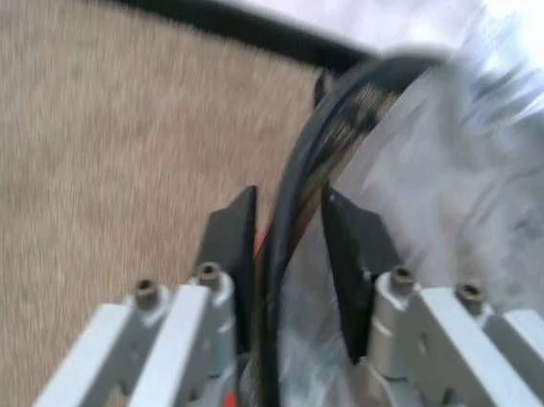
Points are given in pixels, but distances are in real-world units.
distance point [16, 289] to point [35, 86]: 6.6 inches.
distance camera to point [16, 289]: 11.2 inches.
depth reading for point [85, 127]: 13.6 inches.
point [35, 86] depth from viewpoint: 13.2 inches.
distance from camera to point [149, 188]: 13.9 inches.
point [53, 342] depth value: 11.2 inches.
line length point [149, 188] to point [53, 342]: 5.8 inches.
point [39, 128] depth: 12.9 inches.
